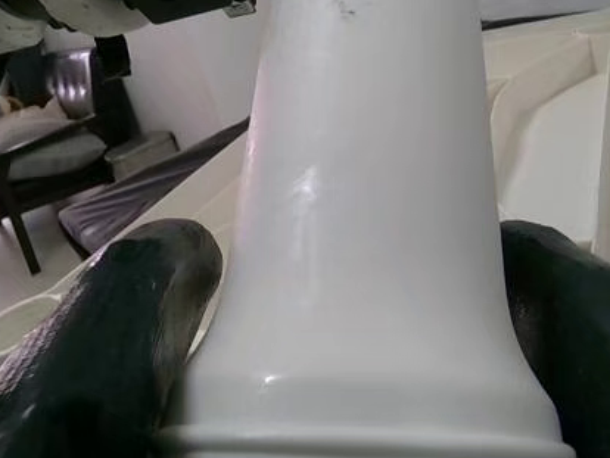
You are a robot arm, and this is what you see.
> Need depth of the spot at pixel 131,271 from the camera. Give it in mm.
About 71 mm.
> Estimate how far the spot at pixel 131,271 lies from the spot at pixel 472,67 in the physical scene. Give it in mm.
About 54 mm.
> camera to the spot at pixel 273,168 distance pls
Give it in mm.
About 76 mm.
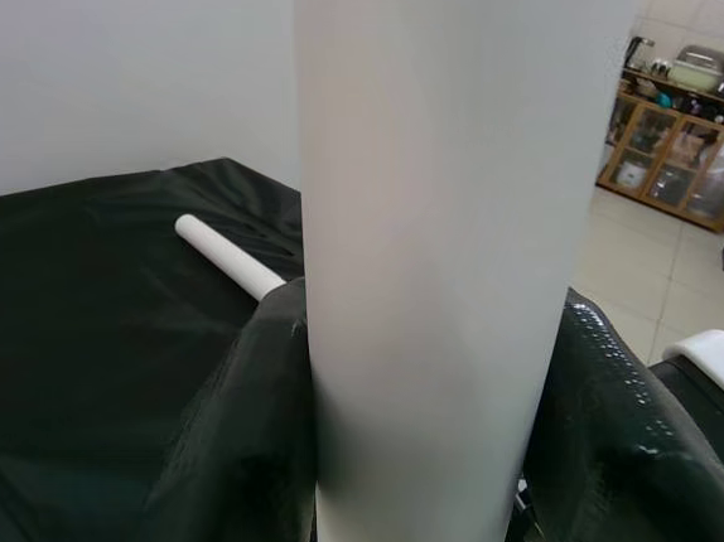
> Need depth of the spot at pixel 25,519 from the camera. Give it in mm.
About 275 mm.
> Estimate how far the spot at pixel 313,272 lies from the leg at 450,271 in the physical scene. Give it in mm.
About 17 mm.
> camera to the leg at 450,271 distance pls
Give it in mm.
About 55 mm.
